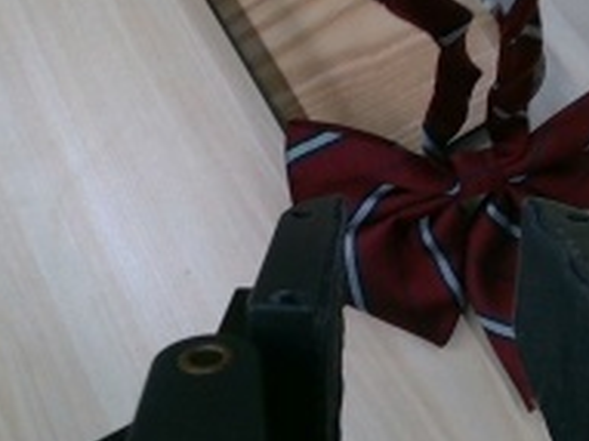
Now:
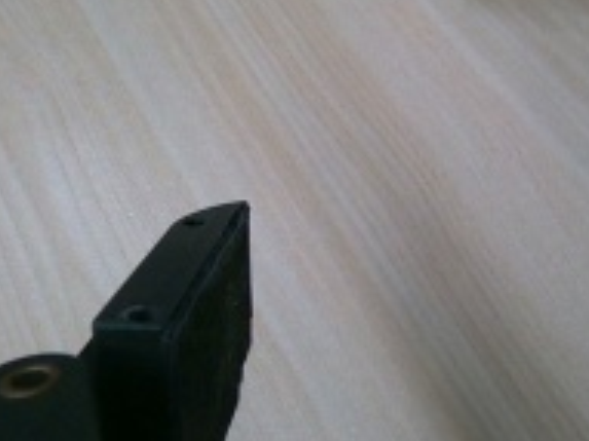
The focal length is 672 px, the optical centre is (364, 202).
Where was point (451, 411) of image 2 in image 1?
out of view
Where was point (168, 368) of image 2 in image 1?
on the gripper
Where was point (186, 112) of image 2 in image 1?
[113, 374]
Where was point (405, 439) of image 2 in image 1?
out of view
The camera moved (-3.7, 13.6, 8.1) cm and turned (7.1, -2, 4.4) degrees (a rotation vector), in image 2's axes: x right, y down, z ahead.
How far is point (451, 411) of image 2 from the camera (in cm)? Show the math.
Same point in image 1: out of view, so can't triangulate
Estimated depth ≈ 15.4 cm
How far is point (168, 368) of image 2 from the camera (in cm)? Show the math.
Same point in image 1: it moves with the camera, so can't triangulate
Estimated depth ≈ 6.9 cm
